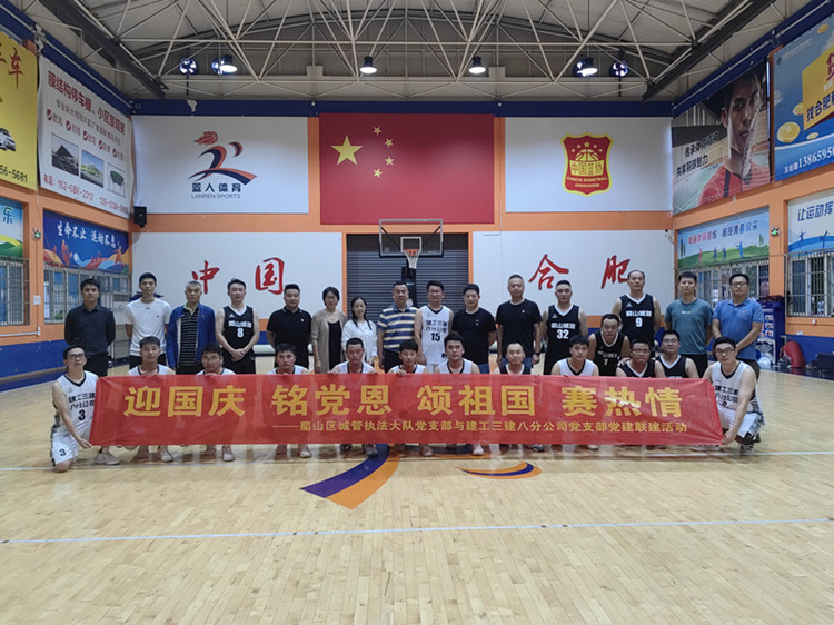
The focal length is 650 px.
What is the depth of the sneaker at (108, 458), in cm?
626.0
